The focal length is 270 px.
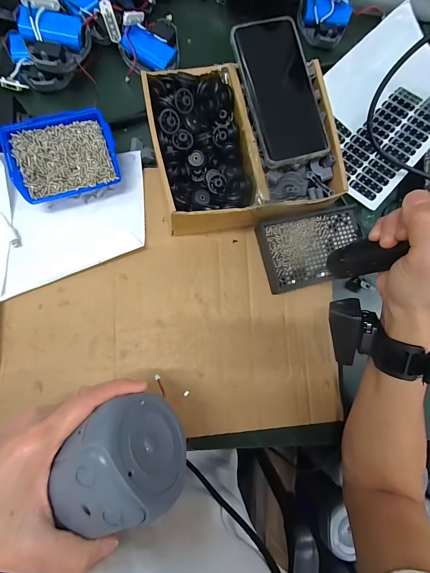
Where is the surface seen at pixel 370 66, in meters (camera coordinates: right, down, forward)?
(0.228, -0.321, 0.400)

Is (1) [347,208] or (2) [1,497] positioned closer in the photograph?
(2) [1,497]

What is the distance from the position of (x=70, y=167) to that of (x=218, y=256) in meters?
0.195

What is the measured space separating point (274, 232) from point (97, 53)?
0.339 meters

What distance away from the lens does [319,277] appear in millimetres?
347

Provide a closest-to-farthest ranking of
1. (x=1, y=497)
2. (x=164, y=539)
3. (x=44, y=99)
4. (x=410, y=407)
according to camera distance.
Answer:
(x=1, y=497) < (x=164, y=539) < (x=410, y=407) < (x=44, y=99)

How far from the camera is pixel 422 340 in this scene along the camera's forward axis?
230mm

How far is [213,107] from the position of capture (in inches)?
12.25

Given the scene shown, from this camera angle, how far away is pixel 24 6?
303 mm

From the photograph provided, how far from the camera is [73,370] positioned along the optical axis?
0.991 ft

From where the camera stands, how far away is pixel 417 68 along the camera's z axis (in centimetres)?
41.9

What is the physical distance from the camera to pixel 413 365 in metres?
0.234

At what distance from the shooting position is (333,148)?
0.309m

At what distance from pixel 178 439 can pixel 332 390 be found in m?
0.216

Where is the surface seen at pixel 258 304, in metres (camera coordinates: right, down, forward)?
(0.055, 0.023, 0.347)

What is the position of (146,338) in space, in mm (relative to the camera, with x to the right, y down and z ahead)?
(-81, 62, 321)

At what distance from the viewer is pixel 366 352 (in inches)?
10.90

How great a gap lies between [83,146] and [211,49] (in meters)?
0.246

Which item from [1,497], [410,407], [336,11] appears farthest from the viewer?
[336,11]

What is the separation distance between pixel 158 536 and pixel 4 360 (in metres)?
0.232

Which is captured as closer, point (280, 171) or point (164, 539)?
point (164, 539)

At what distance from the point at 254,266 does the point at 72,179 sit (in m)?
0.235

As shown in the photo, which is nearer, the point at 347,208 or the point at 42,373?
the point at 42,373
